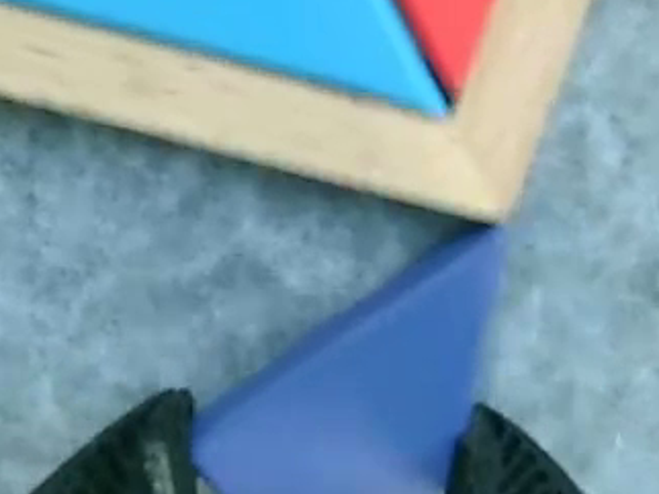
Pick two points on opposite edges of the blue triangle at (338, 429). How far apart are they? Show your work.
Real size ≈ 2.9 cm
Opposite edges: (216, 403), (452, 454)
Size in the image = √((452 − 216)² + (454 − 403)²) = 241 px
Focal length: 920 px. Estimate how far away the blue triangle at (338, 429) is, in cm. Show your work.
Distance from the camera = focal length × real size / size in the image = 920 × 2.9 / 241 = 11.1 cm
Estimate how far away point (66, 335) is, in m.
0.115
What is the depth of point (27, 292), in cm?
11.3
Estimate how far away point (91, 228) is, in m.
0.110
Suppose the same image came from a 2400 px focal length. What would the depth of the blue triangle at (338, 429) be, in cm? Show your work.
Distance from the camera = focal length × real size / size in the image = 2400 × 2.9 / 241 = 28.9 cm
